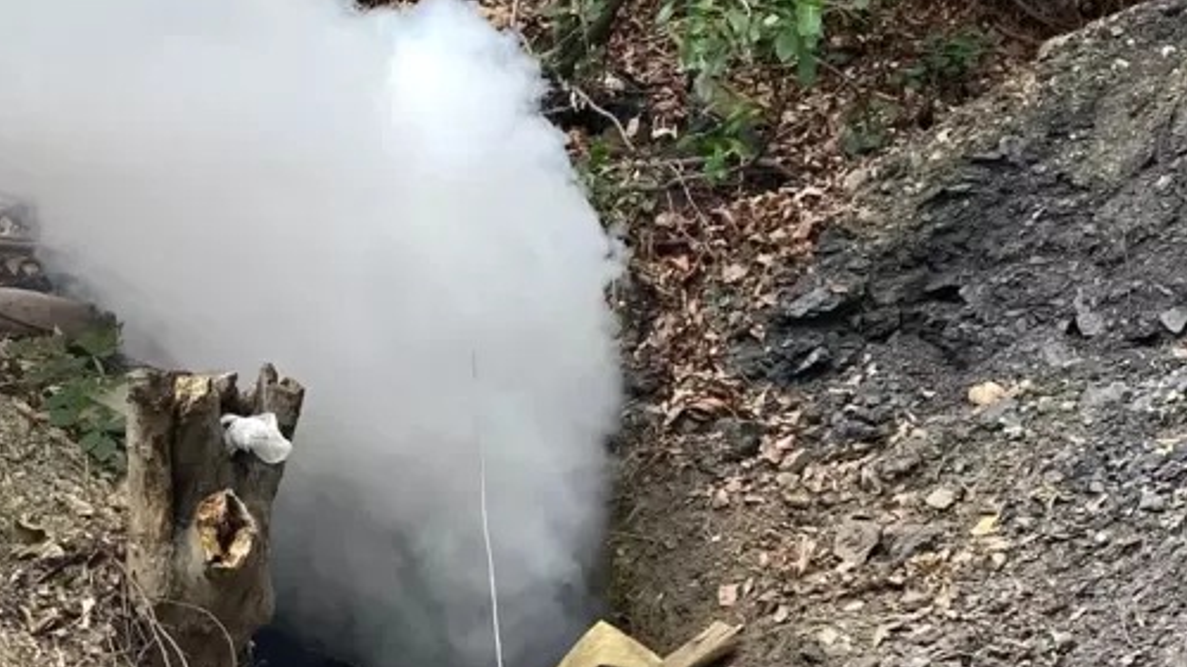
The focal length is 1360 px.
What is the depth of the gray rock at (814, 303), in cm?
446.9
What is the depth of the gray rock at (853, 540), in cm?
379.7
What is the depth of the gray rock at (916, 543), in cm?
369.7
